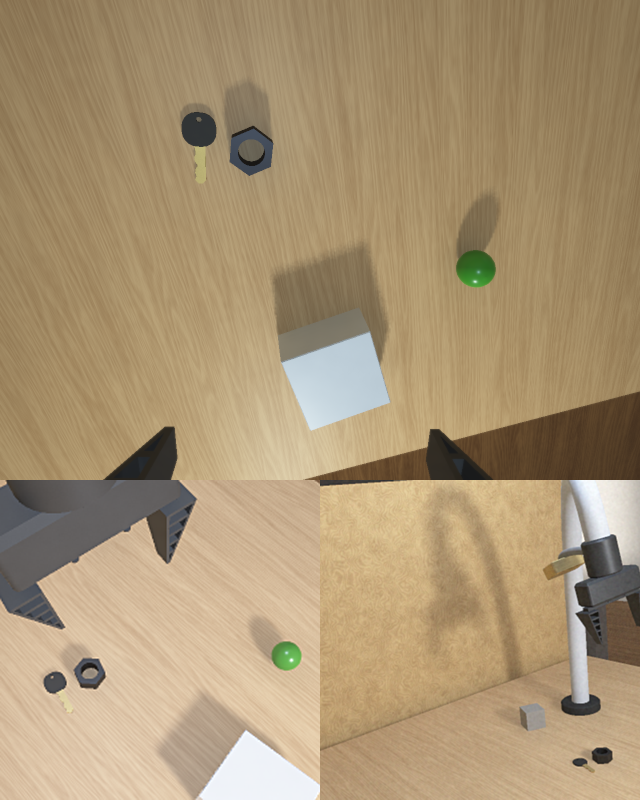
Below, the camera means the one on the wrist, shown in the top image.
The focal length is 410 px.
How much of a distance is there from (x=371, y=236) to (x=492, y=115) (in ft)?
0.49

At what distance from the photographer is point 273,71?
12.46 inches

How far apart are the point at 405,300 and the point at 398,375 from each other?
0.10 metres

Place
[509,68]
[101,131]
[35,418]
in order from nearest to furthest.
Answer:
1. [101,131]
2. [509,68]
3. [35,418]

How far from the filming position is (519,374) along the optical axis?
0.49 metres

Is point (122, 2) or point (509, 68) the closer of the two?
point (122, 2)

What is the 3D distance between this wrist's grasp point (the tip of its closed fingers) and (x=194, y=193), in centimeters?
25.2

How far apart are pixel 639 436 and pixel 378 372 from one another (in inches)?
92.93

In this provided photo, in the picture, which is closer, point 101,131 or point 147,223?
point 101,131

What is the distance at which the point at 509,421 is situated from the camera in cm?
52.4

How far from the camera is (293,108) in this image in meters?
0.33

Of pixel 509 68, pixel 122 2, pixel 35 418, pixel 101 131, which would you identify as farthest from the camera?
pixel 35 418

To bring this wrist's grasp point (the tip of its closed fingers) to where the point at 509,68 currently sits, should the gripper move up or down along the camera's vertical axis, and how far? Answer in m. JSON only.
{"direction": "up", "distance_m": 0.211}

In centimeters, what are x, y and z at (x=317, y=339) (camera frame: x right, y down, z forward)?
(-0.2, 9.4, 38.9)

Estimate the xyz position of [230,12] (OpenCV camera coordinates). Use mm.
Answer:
(-64, -163, 296)

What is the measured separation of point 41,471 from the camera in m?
0.43

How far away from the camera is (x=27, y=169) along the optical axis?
0.32 meters

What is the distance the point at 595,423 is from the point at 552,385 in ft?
6.07

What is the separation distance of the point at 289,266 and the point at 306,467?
27.1 cm

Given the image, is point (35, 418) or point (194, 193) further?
point (35, 418)

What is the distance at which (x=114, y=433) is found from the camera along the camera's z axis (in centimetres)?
42.7

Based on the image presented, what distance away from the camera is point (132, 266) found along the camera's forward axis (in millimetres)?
359

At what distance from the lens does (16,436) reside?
0.41 m

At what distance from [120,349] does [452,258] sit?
33.2cm

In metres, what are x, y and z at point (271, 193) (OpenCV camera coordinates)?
(-0.042, -0.040, 0.354)

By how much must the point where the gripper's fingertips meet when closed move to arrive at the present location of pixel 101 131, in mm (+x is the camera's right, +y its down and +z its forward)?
(-160, -149, 177)
